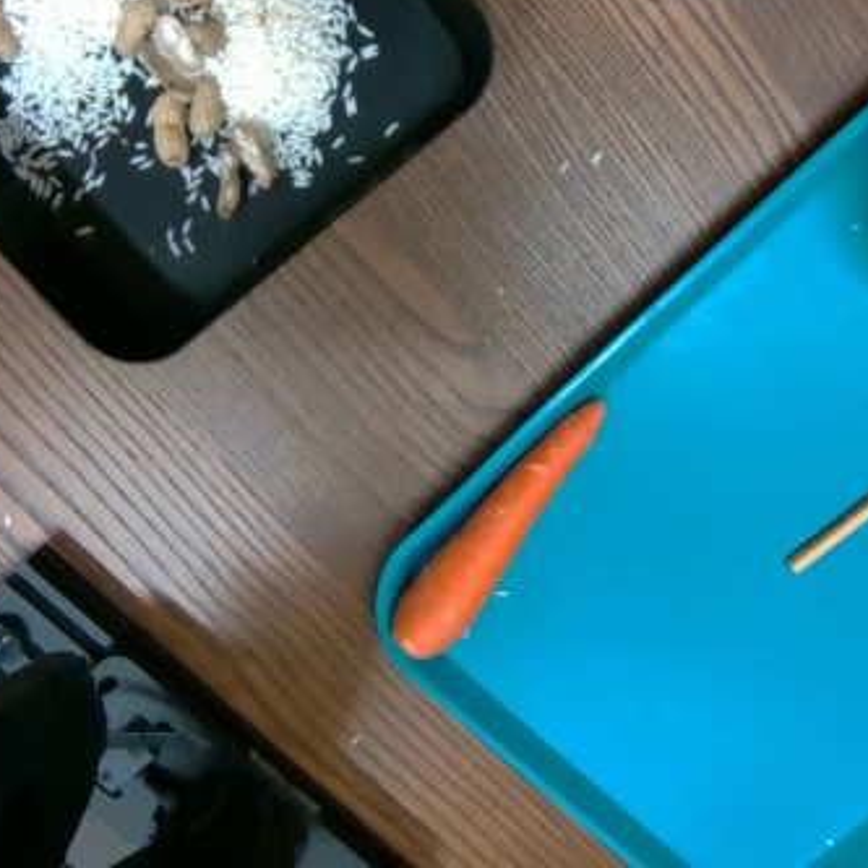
(1) Is the black tray near (142, 295) on the right-hand or left-hand side of the carrot in this picture?
1. right
2. left
Solution: 2. left
(2) quick one: in the image, would the carrot go down or up to get to the black tray near (142, 295)?
1. up
2. down
Solution: 1. up
